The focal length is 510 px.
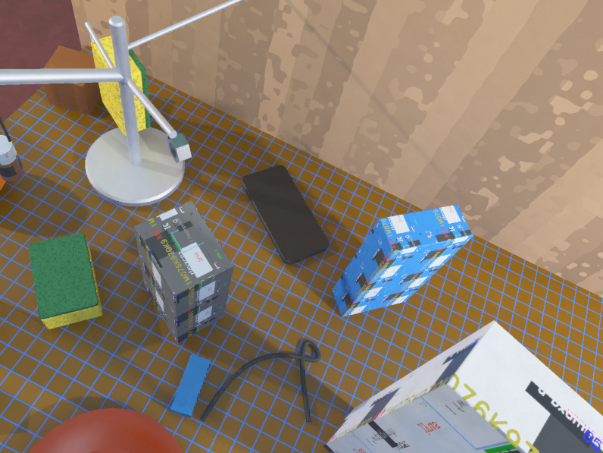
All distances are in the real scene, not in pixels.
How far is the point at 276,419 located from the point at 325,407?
0.192ft

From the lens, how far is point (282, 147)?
2.517ft

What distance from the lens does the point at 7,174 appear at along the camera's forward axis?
557mm

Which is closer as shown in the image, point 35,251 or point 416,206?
point 35,251

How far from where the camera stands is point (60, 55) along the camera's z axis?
2.281ft

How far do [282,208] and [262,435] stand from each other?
291mm

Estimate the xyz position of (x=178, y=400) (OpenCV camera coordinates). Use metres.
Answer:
(-0.133, 0.187, 0.552)

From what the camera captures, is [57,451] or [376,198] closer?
[57,451]

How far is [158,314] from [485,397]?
1.360 ft

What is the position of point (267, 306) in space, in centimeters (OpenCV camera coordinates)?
(-4.3, 10.0, 64.1)

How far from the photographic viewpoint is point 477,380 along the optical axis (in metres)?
0.307

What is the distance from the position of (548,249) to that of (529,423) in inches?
18.72

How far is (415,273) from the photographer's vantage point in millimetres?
579

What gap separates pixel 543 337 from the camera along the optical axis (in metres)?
0.698

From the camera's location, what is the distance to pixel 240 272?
0.656 m

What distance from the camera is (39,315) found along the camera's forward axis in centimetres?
54.4

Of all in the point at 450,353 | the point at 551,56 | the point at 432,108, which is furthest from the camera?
the point at 432,108

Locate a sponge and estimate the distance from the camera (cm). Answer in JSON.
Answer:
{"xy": [64, 281], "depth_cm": 56.6}

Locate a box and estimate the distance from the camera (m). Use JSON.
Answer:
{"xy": [400, 258], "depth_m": 0.515}
